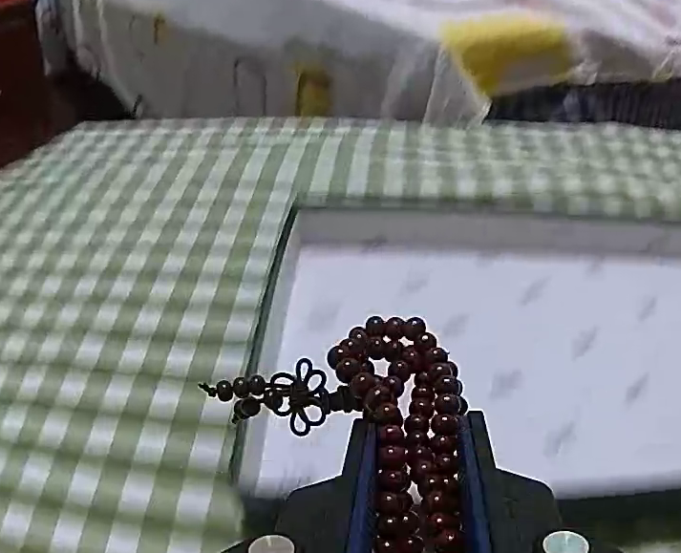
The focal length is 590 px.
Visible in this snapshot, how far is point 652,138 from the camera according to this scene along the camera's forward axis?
1.895 ft

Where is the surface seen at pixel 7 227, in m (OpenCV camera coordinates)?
(-0.280, -0.041, 0.431)

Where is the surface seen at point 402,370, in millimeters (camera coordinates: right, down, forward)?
(14, 21, 133)

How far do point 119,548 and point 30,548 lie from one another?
0.154 feet

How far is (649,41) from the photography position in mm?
864

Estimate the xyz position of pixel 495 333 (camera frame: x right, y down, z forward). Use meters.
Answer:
(0.087, 0.032, 0.322)

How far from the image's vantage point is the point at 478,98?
0.610 meters

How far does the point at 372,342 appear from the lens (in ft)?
0.460

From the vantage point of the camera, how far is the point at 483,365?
0.303m

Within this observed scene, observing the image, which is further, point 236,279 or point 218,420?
point 236,279

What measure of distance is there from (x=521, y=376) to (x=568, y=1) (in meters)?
0.855

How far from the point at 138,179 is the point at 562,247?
0.348 m

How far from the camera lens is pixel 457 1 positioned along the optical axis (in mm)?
747

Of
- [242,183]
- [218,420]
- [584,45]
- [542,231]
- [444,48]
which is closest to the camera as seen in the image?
[218,420]

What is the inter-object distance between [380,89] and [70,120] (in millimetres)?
1649

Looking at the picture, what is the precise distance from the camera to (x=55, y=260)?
1.292ft

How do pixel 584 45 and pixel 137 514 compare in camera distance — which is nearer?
pixel 137 514

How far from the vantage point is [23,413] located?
0.930 ft

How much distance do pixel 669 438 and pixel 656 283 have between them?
0.135 m

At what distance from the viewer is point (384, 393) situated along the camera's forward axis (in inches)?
4.98

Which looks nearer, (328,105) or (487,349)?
(487,349)

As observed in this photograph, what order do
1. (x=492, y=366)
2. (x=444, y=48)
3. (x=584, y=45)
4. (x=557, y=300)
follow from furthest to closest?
(x=584, y=45)
(x=444, y=48)
(x=557, y=300)
(x=492, y=366)

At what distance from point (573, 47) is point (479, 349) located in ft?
1.874
